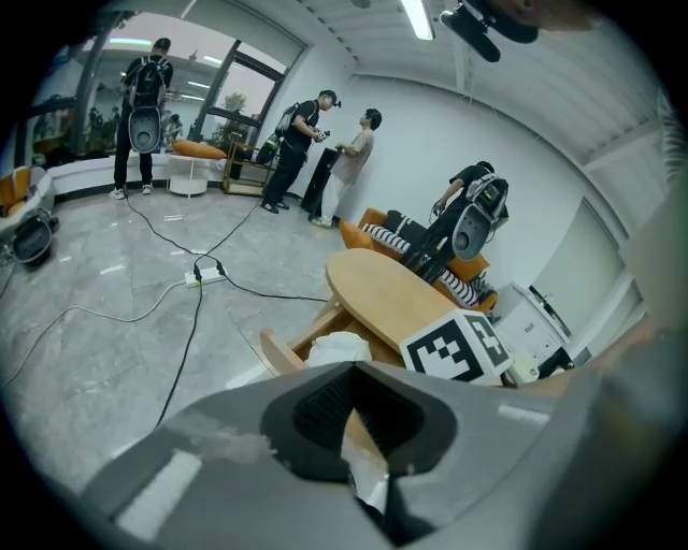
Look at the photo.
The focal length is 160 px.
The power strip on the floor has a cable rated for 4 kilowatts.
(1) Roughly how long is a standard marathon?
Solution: A standard marathon is about 42 kilometres long.
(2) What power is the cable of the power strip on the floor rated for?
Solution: 4 kilowatts
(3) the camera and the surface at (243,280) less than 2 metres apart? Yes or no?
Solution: yes
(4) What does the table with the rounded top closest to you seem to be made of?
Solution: It seems to be made of light-coloured wood.
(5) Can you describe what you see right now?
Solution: I see a bright room with a grey tiled floor, where several people, some wearing backpacks, stand near windows, a sofa and a table, with cables running across the floor.
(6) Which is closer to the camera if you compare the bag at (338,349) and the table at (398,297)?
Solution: the bag
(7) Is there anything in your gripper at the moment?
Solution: Nothing, it looks empty.
